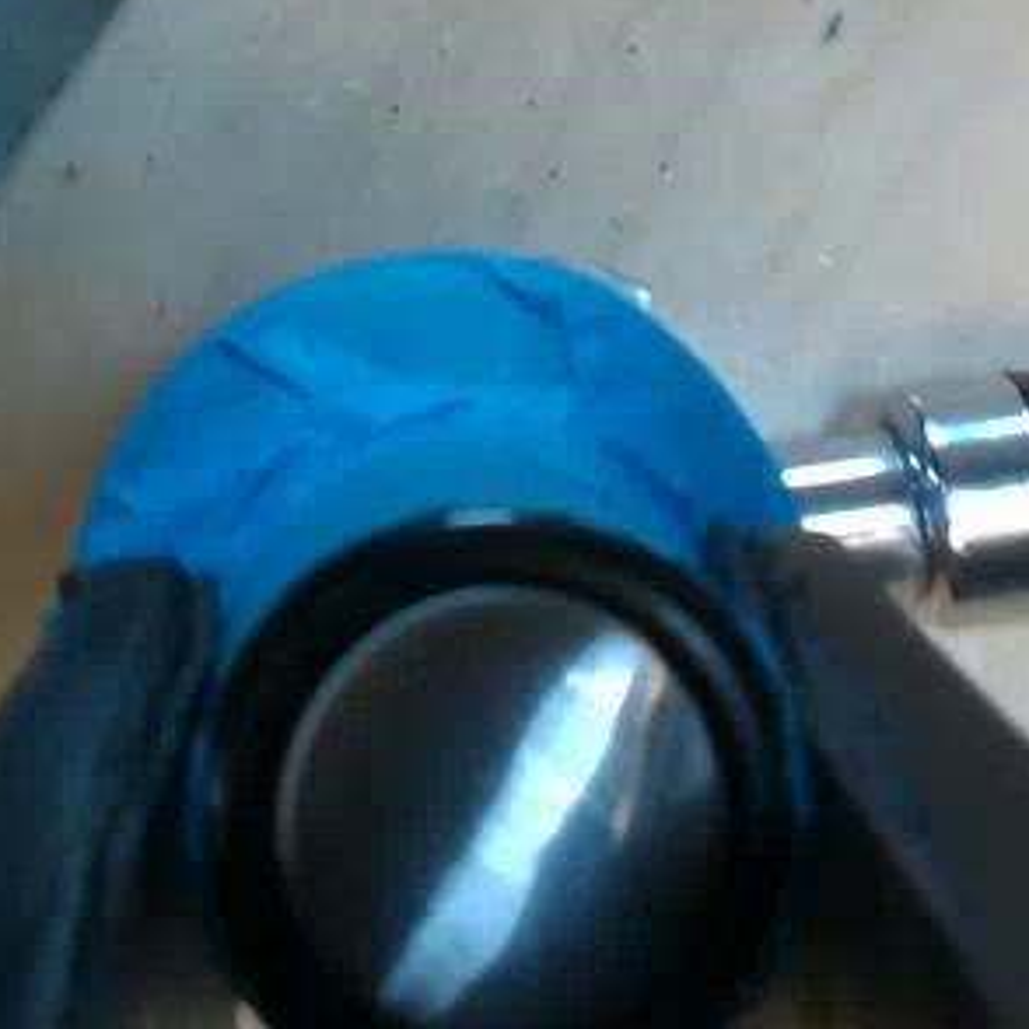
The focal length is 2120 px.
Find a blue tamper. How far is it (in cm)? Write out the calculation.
Location: (407, 400)
Edges: (90, 498), (715, 375)
Span in the image = √((715 − 90)² + (498 − 375)²) = 637 px
Actual span ≈ 4.3 cm
Distance from the camera = focal length × actual span ÷ span in the image = 2120 × 4.3 ÷ 637 = 14.3 cm
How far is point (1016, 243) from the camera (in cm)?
24.2
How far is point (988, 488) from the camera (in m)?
0.213
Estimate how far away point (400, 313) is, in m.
0.138
